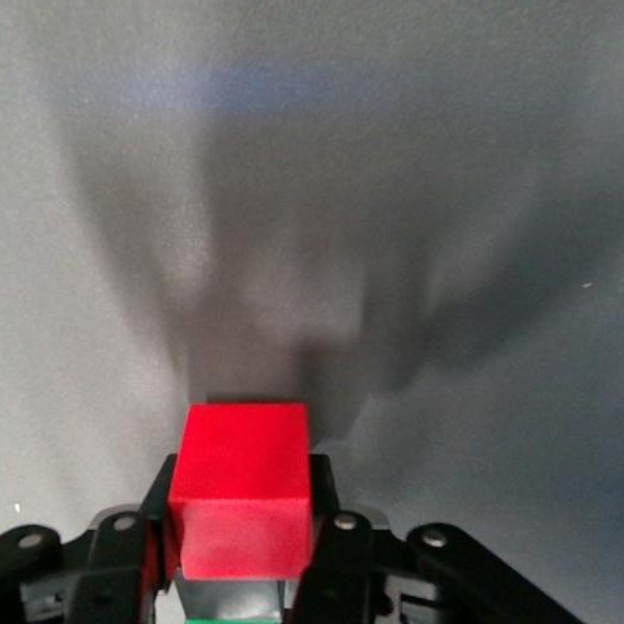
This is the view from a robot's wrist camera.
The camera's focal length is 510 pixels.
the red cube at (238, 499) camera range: 12 centimeters.
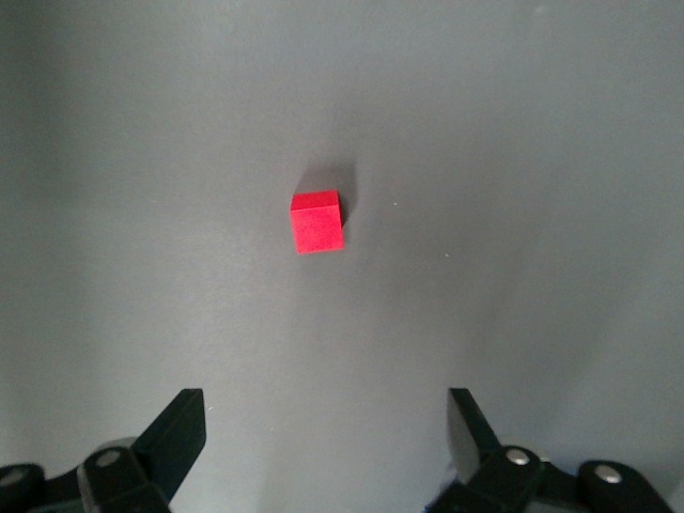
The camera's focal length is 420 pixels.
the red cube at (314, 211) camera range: 30 centimeters.
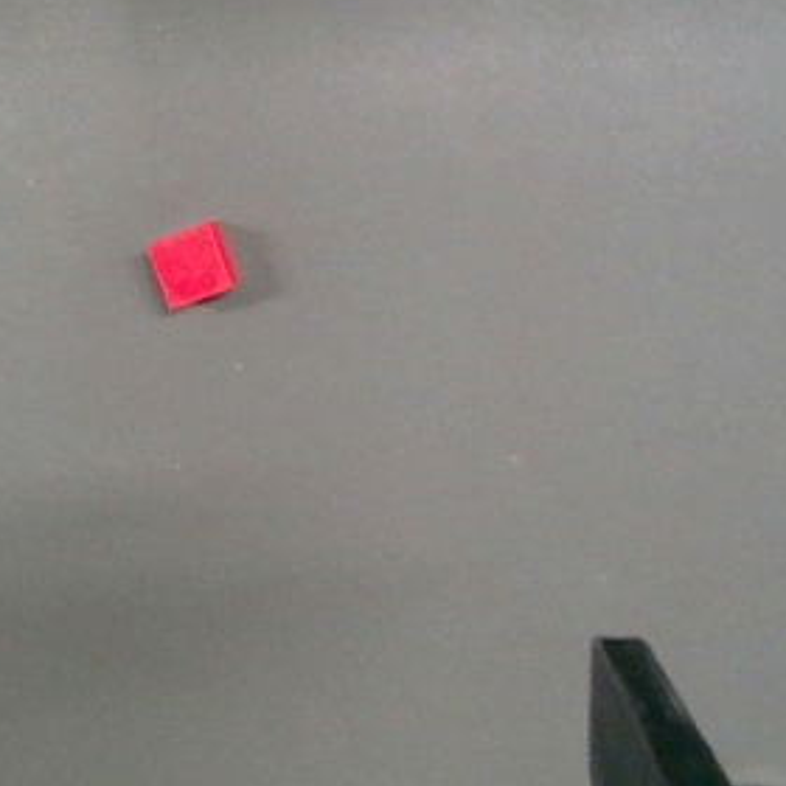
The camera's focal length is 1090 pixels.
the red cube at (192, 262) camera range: 60 centimeters.
